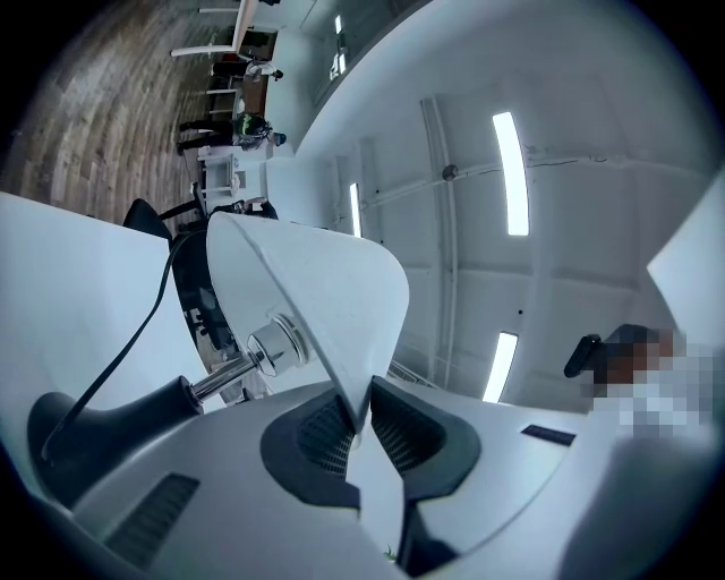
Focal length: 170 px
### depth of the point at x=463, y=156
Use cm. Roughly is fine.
~182 centimeters

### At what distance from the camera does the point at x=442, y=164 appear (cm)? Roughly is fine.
~206 centimeters

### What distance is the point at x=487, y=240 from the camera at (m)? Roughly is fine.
~1.99 meters

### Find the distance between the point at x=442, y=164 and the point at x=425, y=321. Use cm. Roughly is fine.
~257 centimeters

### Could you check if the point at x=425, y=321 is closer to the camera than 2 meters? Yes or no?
no

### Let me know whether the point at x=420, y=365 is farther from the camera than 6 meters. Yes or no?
no

